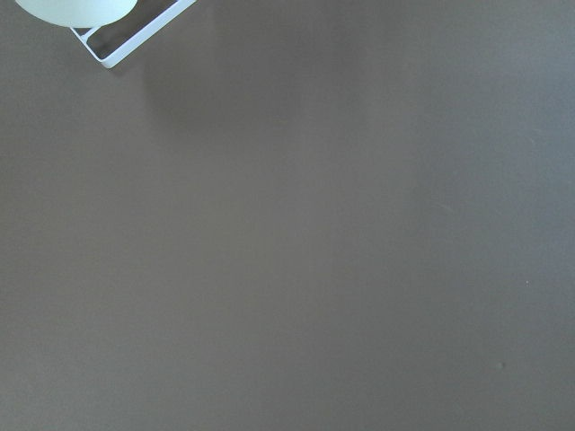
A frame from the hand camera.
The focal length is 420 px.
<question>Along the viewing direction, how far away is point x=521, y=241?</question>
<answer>About 347 mm.</answer>
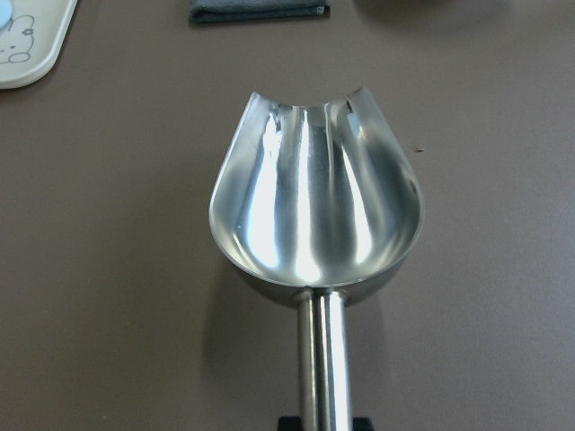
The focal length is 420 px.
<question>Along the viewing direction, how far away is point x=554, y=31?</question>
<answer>About 335 mm.</answer>
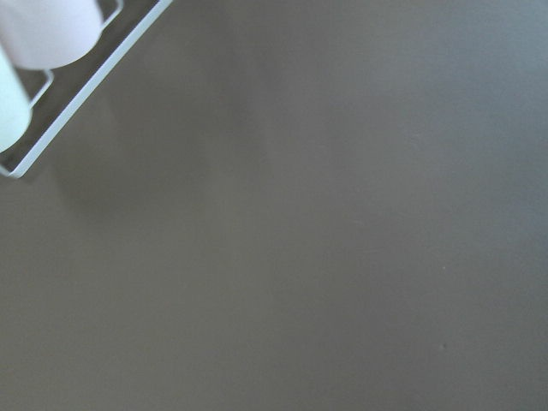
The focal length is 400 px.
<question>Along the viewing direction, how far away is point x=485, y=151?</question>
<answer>About 394 mm.</answer>
